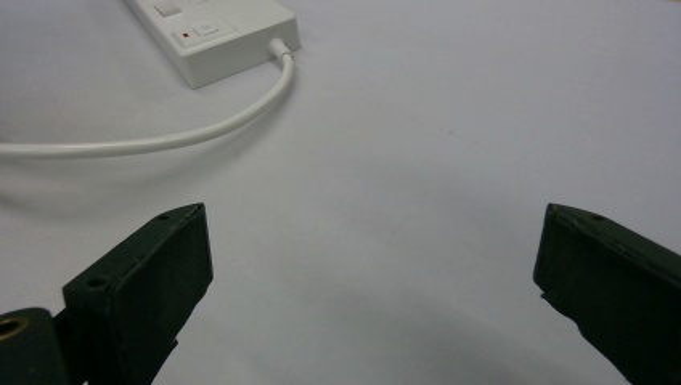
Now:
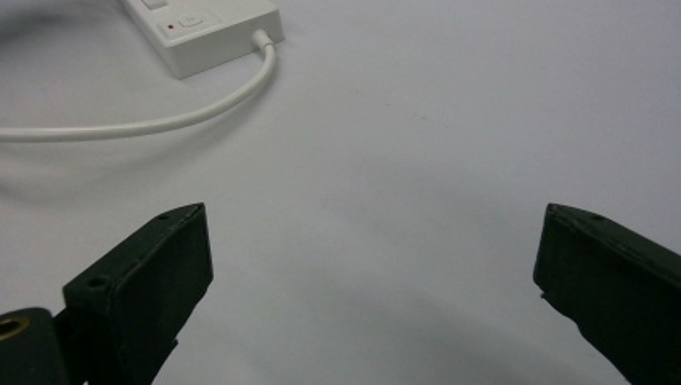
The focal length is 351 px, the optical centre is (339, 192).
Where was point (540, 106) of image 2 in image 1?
[571, 122]
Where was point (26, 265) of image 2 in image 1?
[40, 291]
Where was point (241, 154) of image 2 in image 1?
[262, 171]
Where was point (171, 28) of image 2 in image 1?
[186, 36]
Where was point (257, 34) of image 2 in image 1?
[274, 42]
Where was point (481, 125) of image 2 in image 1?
[511, 142]
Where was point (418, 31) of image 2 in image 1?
[439, 40]
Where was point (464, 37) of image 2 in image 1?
[487, 47]
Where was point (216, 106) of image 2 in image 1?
[235, 120]
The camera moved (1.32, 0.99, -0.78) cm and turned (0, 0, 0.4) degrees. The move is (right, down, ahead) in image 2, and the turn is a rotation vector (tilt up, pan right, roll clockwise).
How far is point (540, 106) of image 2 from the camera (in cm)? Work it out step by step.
Match in image 1: (571, 122)
Lens distortion: small
With the camera's turn undone = (571, 122) rotated by (0, 0, -0.4) degrees = (571, 120)
Disparity in x = 571 - 540 = 31 px
Pixels from centre = 571 - 339 = 232 px
Depth = (focal length · move right - pixels from centre · move ahead) / disparity = (351 · 1.32 - 232 · (-0.78)) / 31 = (463.32 - (-180.96)) / 31 = 644.28 / 31 = 20.8 cm
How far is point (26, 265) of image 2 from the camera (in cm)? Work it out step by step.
Match in image 1: (40, 291)
Lens distortion: small
With the camera's turn undone = (40, 291) rotated by (0, 0, -0.4) degrees = (41, 293)
Disparity in y = 293 - 265 = 28 px
Pixels from centre = 293 - 192 = 101 px
Depth = (focal length · move down - pixels from centre · move ahead) / disparity = (351 · 0.99 - 101 · (-0.78)) / 28 = (347.49 - (-78.78)) / 28 = 426.27 / 28 = 15.2 cm
